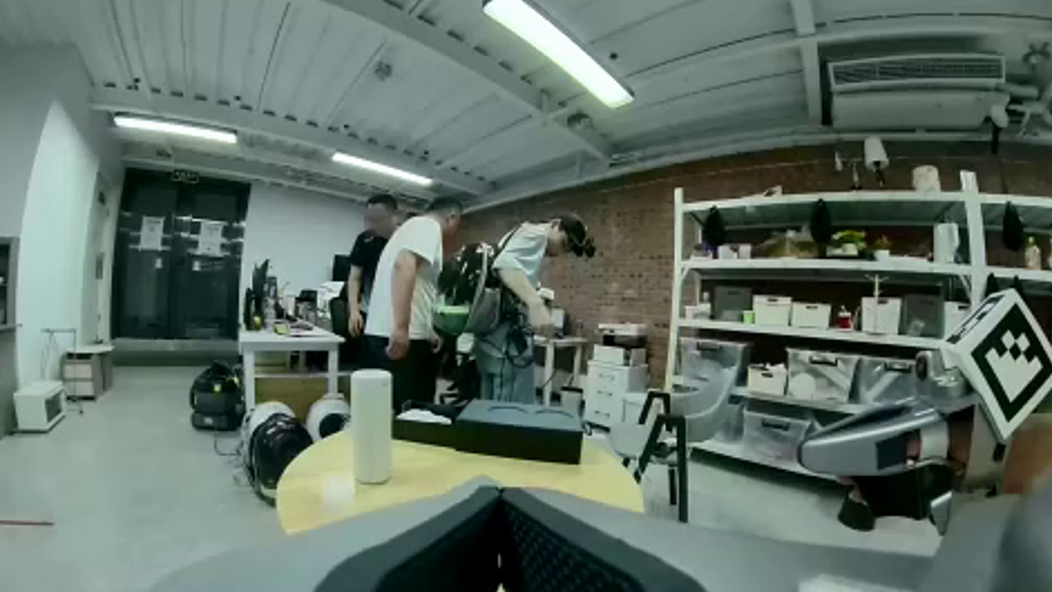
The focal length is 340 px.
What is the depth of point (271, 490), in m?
1.33
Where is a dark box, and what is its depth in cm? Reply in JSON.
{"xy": [490, 425], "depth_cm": 62.9}
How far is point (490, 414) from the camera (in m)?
0.69
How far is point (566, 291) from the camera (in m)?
3.87
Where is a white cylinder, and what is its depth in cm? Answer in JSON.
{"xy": [369, 425], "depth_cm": 47.4}
